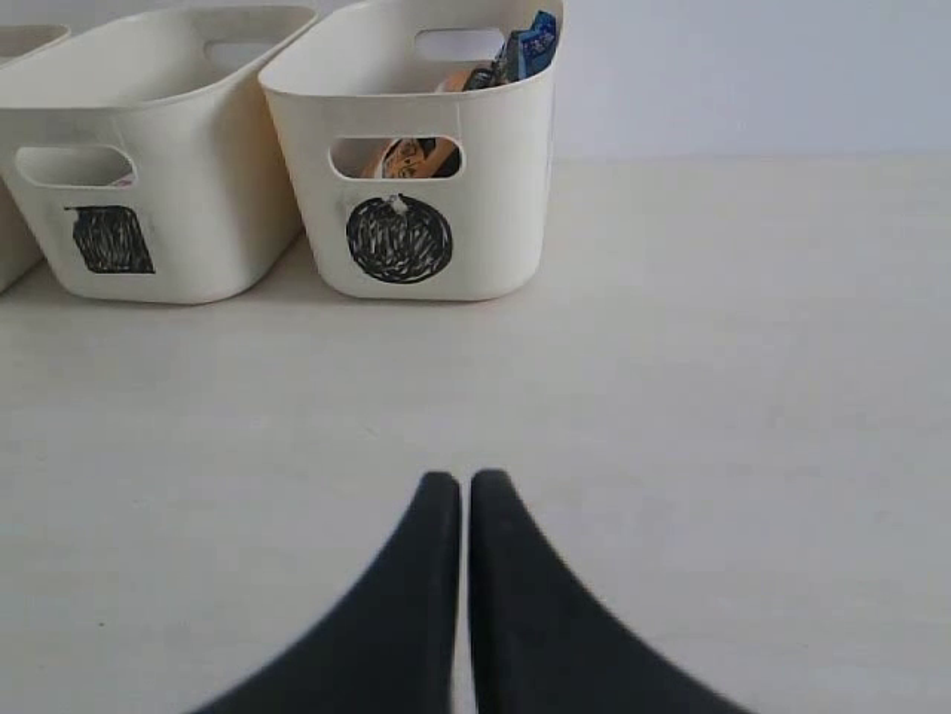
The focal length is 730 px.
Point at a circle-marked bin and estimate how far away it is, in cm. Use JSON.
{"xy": [354, 81], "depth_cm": 59.4}
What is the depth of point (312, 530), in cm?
34.1
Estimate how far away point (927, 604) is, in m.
0.288
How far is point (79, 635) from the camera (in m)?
0.305
